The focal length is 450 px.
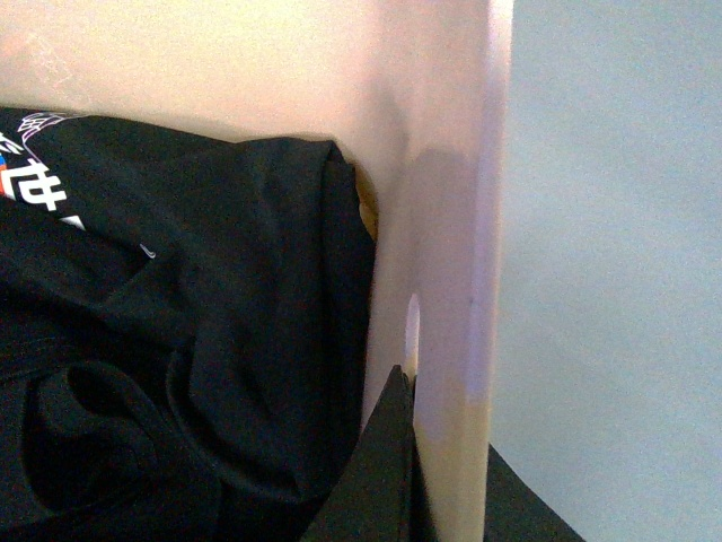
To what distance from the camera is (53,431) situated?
188 millimetres

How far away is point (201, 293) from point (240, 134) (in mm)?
81

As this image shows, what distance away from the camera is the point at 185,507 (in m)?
0.19

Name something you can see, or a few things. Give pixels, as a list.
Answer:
- hamper wall (451,226)

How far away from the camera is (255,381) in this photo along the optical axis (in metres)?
0.18

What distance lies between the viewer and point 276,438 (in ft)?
0.59

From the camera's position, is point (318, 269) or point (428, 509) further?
point (318, 269)

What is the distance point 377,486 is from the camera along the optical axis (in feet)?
0.21

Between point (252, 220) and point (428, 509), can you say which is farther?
point (252, 220)

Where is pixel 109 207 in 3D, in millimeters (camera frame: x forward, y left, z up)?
(207, 116, 32)

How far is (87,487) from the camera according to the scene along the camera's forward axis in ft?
0.61

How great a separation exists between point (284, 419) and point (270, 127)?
0.13 meters

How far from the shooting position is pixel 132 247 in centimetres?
21.0

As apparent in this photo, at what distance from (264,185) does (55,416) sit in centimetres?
13.2

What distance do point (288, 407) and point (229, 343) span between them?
3.6 cm

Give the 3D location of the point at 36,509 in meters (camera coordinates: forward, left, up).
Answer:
(0.178, 0.129, -0.093)

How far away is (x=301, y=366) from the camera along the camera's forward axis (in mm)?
183
